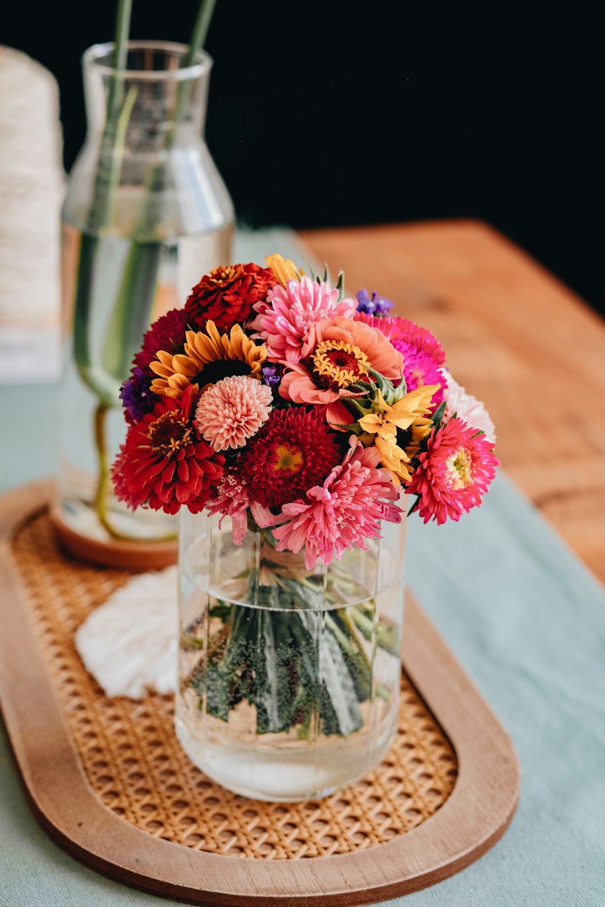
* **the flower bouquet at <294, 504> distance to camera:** 620 mm.
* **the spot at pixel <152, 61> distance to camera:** 829 mm.
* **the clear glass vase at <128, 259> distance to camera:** 809 mm.
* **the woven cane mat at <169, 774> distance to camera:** 717 mm.
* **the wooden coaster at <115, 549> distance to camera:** 847 mm.
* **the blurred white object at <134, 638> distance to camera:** 792 mm.
